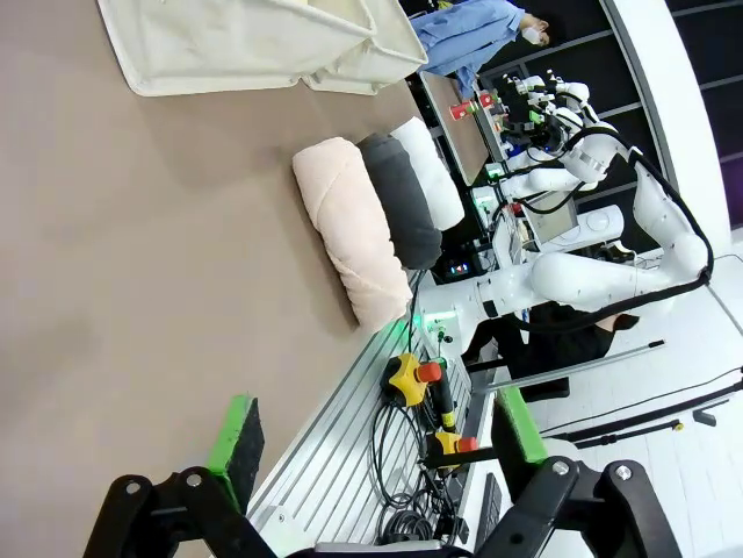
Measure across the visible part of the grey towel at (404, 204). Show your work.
True size ≈ 20.6 cm
Endpoints: (380, 135), (427, 268)
Size in pixels = √((427 − 380)² + (268 − 135)²) = 141 px
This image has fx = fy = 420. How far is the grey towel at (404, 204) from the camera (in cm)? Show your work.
Depth = focal length × true size / size in pixels = 420 × 20.6 / 141 = 61.4 cm
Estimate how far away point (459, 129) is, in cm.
214.2
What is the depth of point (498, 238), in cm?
216.7
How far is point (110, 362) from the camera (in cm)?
22.5
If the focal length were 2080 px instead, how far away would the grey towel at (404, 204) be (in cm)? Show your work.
Depth = focal length × true size / size in pixels = 2080 × 20.6 / 141 = 303.9 cm
